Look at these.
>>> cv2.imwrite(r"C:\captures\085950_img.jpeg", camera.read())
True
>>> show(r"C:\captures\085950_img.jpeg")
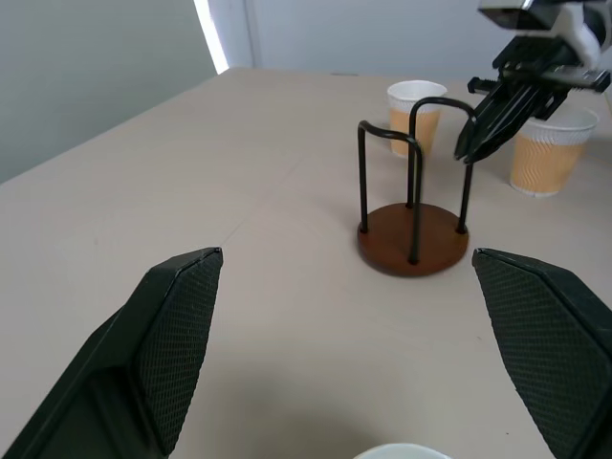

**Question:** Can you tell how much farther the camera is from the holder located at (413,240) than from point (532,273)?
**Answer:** approx. 23.2 centimetres

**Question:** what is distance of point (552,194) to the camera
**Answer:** approx. 38.9 centimetres

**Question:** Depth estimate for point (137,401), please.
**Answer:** approx. 6.1 centimetres

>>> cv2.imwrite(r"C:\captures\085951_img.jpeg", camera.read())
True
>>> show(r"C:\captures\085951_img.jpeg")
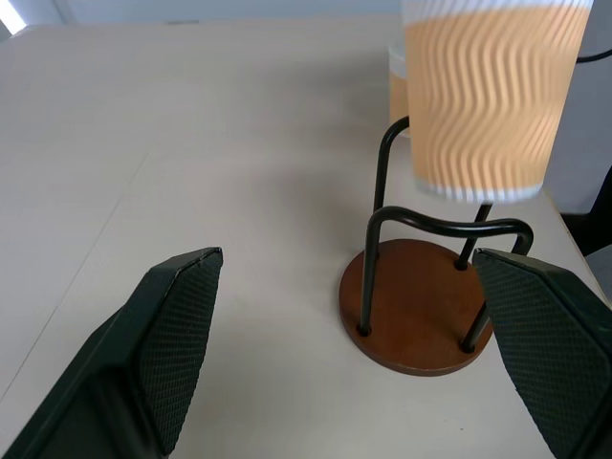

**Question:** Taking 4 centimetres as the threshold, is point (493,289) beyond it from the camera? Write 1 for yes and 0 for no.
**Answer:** 1

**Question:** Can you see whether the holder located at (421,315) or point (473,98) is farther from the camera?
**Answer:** the holder located at (421,315)

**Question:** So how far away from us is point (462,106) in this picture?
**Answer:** approx. 14.8 centimetres

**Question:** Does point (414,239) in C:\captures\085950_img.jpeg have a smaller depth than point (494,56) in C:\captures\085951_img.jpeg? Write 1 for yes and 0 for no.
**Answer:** 0

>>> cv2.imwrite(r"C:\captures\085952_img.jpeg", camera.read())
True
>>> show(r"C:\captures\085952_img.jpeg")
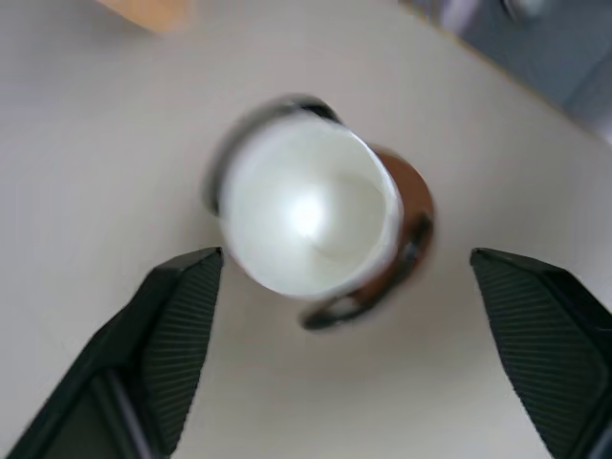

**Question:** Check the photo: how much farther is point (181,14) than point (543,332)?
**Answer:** approx. 22.4 centimetres

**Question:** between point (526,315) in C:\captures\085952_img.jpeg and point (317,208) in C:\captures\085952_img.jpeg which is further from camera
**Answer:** point (317,208) in C:\captures\085952_img.jpeg

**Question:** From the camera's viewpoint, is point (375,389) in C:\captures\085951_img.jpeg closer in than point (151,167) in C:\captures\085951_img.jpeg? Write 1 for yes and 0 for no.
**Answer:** 1

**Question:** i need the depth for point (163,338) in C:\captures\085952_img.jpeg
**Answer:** approx. 6.5 centimetres

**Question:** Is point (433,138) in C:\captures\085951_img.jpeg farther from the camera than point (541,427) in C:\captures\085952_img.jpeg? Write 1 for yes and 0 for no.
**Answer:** 1

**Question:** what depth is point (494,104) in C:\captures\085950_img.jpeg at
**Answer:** approx. 29.3 centimetres

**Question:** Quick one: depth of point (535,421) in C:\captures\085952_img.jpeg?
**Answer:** approx. 7.6 centimetres

